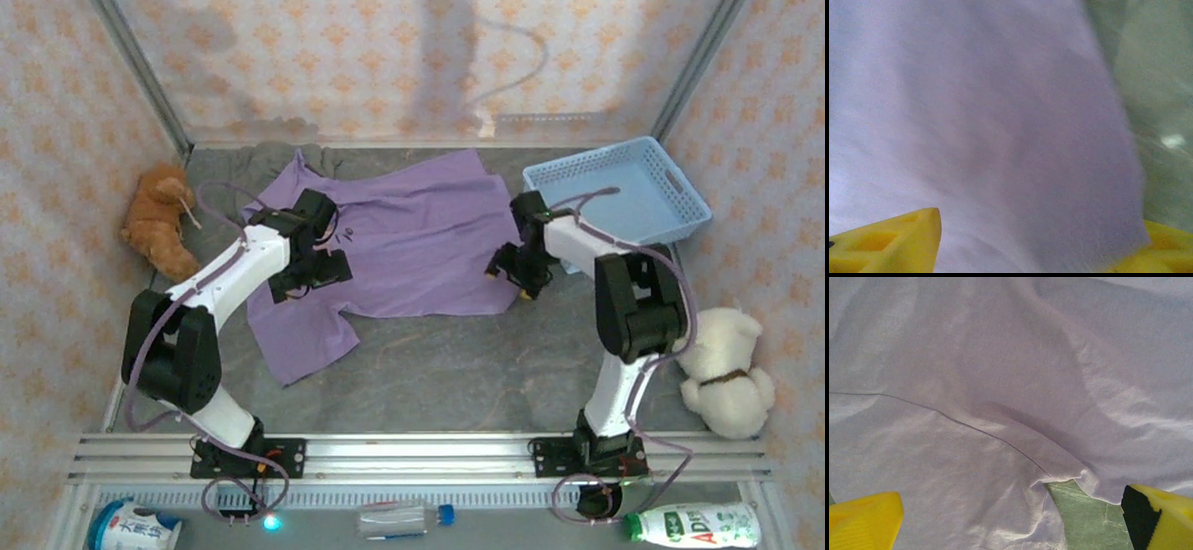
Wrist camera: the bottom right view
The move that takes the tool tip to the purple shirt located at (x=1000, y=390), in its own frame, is 1cm left, 2cm up and 9cm forward.
